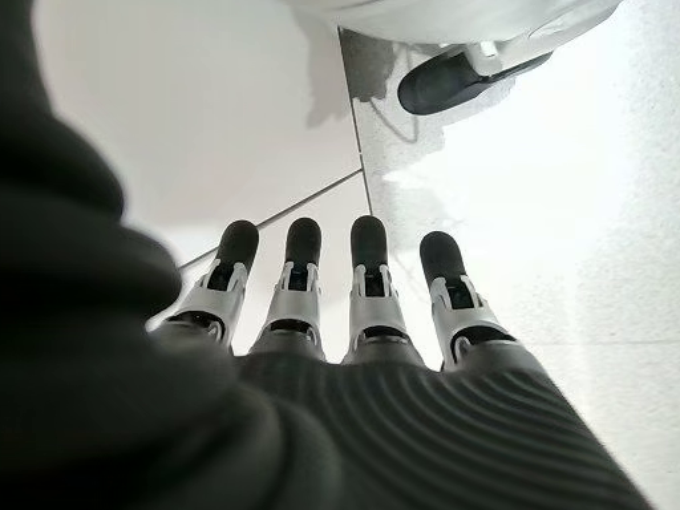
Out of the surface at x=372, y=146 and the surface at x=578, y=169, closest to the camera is the surface at x=578, y=169.
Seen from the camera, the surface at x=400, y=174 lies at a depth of 60.7 cm.
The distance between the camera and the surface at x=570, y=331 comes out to 58.2 cm.
